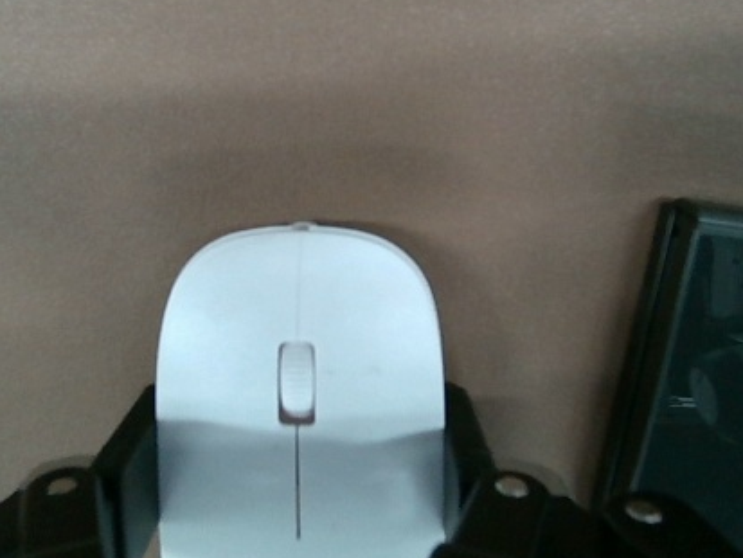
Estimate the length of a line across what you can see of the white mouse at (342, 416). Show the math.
True size ≈ 5.5 cm
Edge pixels: (157, 416), (443, 416)
Size in the image = 443 - 157 = 286 px
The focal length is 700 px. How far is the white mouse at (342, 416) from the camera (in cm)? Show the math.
Depth = focal length × true size / size in the image = 700 × 5.5 / 286 = 13.5 cm
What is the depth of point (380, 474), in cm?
13.2
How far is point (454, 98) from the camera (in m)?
0.139
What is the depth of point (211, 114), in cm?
14.1
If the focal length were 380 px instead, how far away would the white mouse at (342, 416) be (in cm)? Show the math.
Depth = focal length × true size / size in the image = 380 × 5.5 / 286 = 7.3 cm
